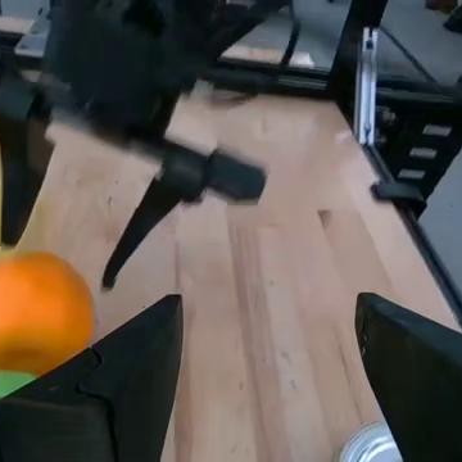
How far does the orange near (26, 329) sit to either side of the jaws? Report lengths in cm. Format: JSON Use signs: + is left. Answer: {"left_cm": 11.5}
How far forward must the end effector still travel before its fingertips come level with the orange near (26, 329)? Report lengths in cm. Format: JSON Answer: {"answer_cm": 8.6}
